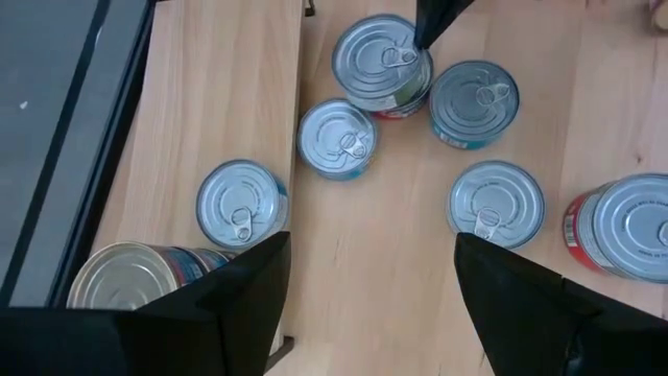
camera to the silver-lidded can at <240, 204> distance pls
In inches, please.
It's 12.7 in away.
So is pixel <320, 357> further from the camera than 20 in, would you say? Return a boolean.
false
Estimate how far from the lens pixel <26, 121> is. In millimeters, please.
1571 mm from the camera.
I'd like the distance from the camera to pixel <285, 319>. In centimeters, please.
Close to 36.6 cm.
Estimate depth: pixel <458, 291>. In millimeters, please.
337 mm or so.
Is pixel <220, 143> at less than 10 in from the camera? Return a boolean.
false
